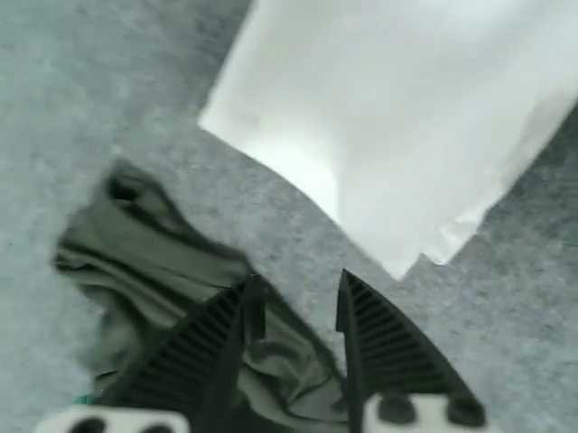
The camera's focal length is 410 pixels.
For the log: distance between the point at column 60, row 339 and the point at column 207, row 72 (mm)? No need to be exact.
about 200 mm
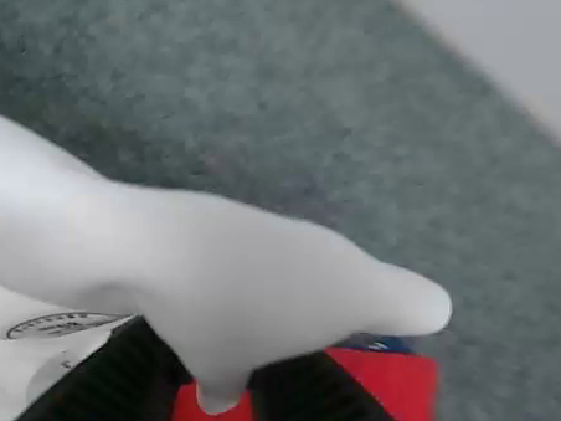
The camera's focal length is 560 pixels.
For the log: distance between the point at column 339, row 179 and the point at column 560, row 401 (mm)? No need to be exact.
about 296 mm
